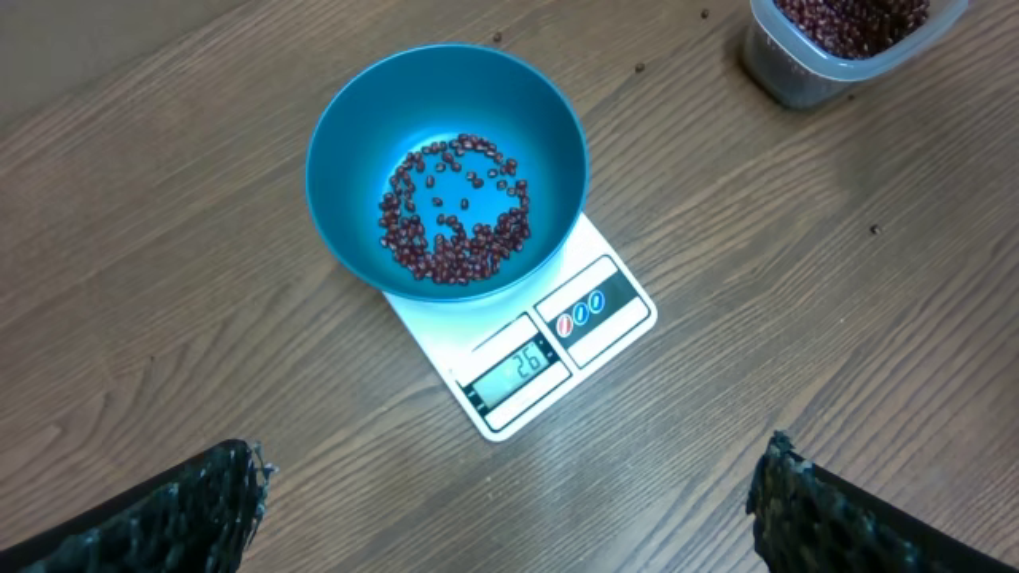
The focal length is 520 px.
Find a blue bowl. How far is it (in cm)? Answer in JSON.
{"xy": [443, 89], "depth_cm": 35.0}
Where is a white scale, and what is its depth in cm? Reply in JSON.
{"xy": [515, 344], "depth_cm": 36.0}
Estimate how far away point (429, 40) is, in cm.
44.8
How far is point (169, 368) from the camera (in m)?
0.373
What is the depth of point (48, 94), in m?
0.432
